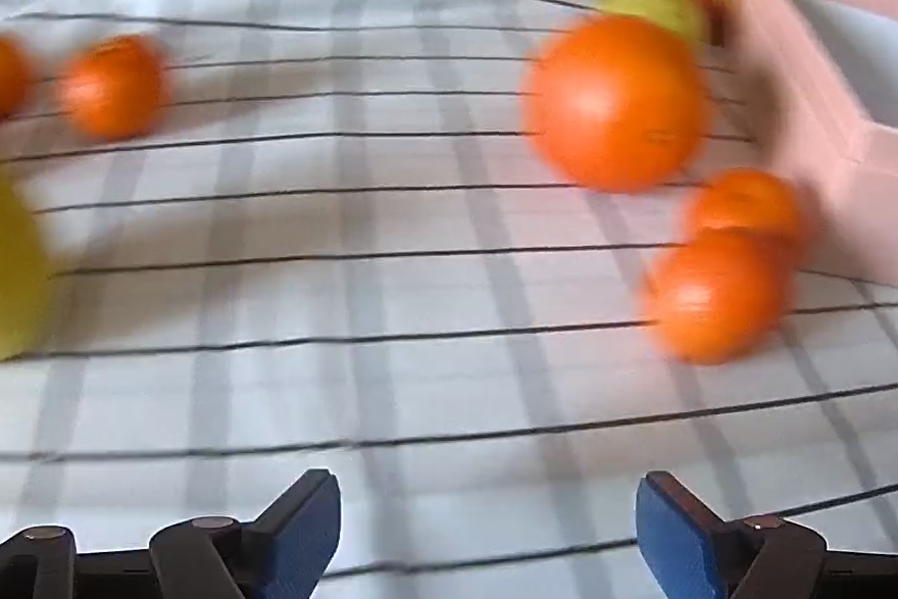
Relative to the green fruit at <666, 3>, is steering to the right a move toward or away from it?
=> toward
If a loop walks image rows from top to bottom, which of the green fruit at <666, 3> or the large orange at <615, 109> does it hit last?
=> the large orange
